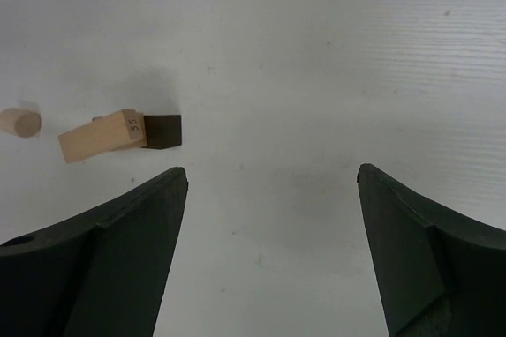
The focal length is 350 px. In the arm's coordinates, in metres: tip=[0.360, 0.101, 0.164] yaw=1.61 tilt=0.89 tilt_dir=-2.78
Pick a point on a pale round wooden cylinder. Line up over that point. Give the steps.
Pale round wooden cylinder: pixel (22, 123)
Spot straight below the gripper: (342, 144)
Offset right in the image ≈ -0.350 m
Offset up in the image ≈ 0.019 m
Image right, in the arm's axes = (cos(yaw), sin(yaw)) = (cos(1.61), sin(1.61)) = (-0.039, 0.999)
Image up, in the arm's axes = (-sin(yaw), cos(yaw)) = (-0.999, -0.039)
Move = offset right * image right + offset up * image up = -0.350 * (-0.039, 0.999) + 0.019 * (-0.999, -0.039) = (-0.005, -0.350) m
New position = tip + move = (0.360, 0.101) + (-0.005, -0.350) = (0.355, -0.249) m
Length of the move = sqrt((-0.005)^2 + (-0.350)^2) = 0.350 m
Lined up before the move (within 0.02 m)? 0.350 >= 0.02, so no
